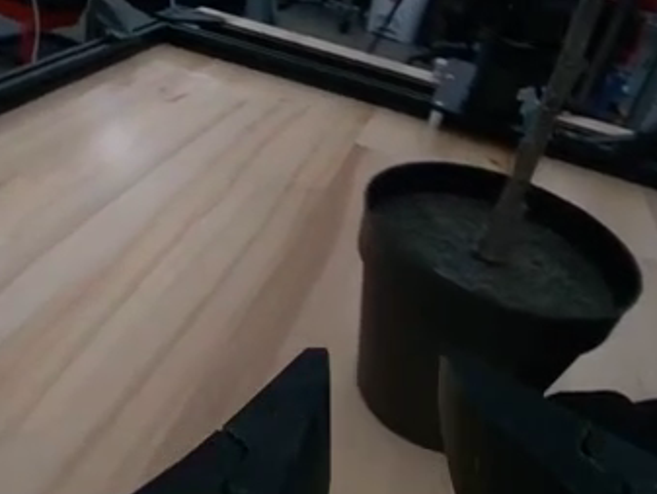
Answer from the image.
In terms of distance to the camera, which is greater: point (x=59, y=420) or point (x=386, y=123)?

Measured from the camera, the farther of point (x=59, y=420) and point (x=386, y=123) is point (x=386, y=123).

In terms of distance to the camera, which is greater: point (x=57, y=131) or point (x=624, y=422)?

Of point (x=57, y=131) and point (x=624, y=422), the camera is farther from point (x=57, y=131).

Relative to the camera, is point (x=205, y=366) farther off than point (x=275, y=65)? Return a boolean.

false

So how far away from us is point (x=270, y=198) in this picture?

From where the picture was taken, point (x=270, y=198) is about 0.461 m away.

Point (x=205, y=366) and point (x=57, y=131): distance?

Measured in 3D, the distance from point (x=205, y=366) to point (x=57, y=131) is 0.268 m.

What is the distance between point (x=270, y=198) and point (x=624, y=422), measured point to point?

The distance separating point (x=270, y=198) and point (x=624, y=422) is roughly 0.272 m.

